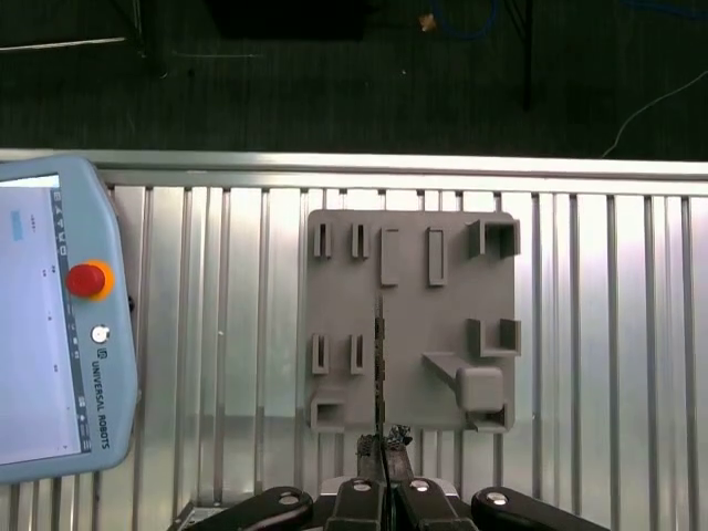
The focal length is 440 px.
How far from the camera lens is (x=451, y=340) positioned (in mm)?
434

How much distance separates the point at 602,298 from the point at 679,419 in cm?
14.6

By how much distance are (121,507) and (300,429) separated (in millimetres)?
192

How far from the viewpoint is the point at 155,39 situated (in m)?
1.273

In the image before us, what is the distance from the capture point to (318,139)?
4.145 ft

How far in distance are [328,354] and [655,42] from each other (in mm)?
1523

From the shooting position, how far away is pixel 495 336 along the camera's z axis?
432 mm

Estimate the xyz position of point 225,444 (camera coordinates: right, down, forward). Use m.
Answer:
(-0.126, 0.171, 0.433)

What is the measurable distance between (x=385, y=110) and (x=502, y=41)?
0.415 metres

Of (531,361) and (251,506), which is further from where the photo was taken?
(531,361)

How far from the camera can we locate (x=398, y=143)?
1268 millimetres

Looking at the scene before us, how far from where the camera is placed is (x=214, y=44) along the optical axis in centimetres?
127.3

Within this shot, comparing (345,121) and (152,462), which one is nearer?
(152,462)

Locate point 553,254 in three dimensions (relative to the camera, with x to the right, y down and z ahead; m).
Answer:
(0.206, -0.017, 0.448)

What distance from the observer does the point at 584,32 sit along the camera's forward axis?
1312 mm

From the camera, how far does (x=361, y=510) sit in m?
0.101

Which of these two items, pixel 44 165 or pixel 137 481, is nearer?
pixel 44 165

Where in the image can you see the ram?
(381, 354)
